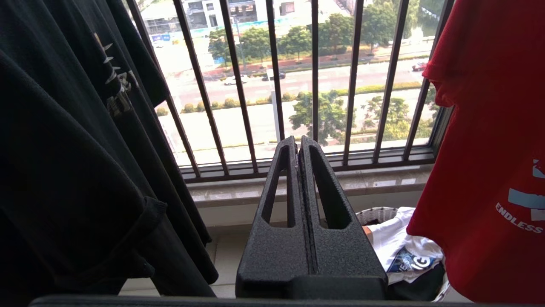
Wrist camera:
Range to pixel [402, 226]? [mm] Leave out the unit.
932
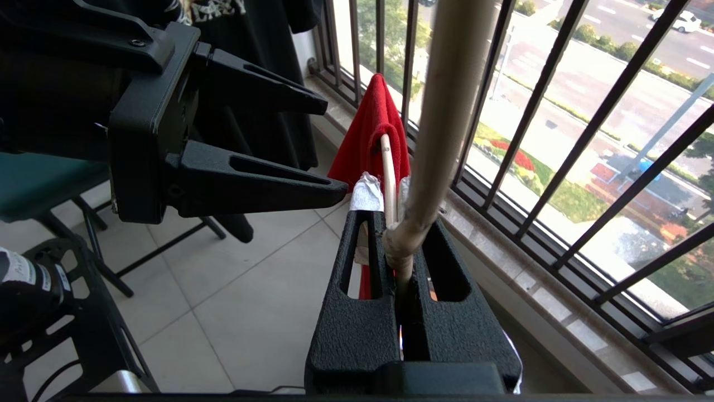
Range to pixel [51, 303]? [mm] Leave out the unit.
428
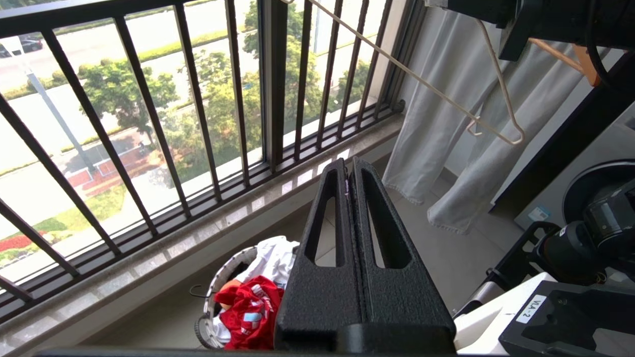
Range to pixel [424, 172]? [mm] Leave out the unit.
1179
